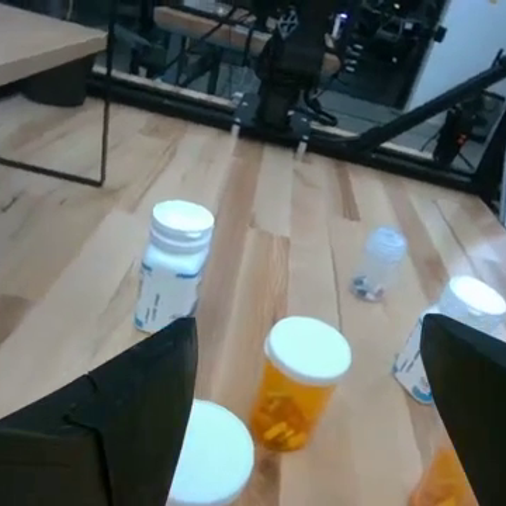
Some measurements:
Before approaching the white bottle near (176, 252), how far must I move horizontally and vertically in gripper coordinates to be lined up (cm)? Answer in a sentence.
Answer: Aligning the claw with the white bottle near (176, 252) in the tool frame takes 6.6 centimeters to the left and 3.6 centimeters down.
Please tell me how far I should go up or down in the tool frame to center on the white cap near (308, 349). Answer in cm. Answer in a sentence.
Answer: The TCP, moving up or down in the gripper's frame to center on the white cap near (308, 349), needs to go 6.9 centimeters down.
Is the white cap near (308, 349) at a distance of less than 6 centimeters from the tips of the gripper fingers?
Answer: no
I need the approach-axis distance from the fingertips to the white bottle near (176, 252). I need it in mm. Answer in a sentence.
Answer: The fingertips would come level with the white bottle near (176, 252) after a forward move of 164 millimeters.
